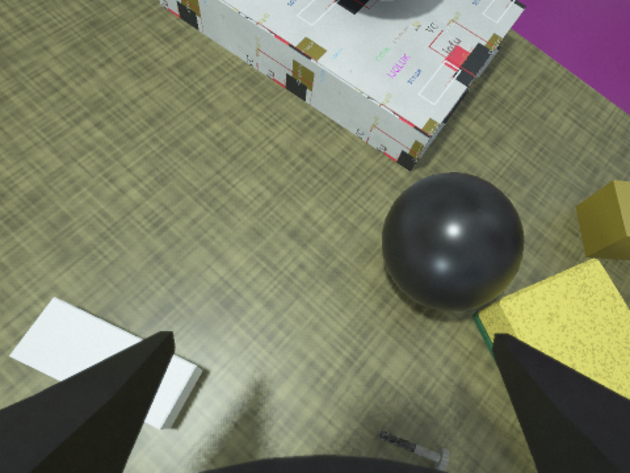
The sponge located at (588, 337) lies at roughly 8.0 inches from the camera.
The block located at (89, 342) lies at roughly 7.6 inches from the camera.
The scene depth at the surface at (311, 285) is 9.2 inches.
Weighing the ball located at (453, 242) against the surface at (25, 150) for camera distance, the nearer is the ball located at (453, 242).
Out of the bolt located at (418, 450) and the book located at (365, 57), the one further from the camera is the book.
The distance from the camera to the cube located at (628, 221) comes out to 9.0 inches.
The z-distance from the camera to the surface at (263, 364) is 8.6 inches.
In camera coordinates, the surface at (358, 113) has a depth of 10.0 inches.
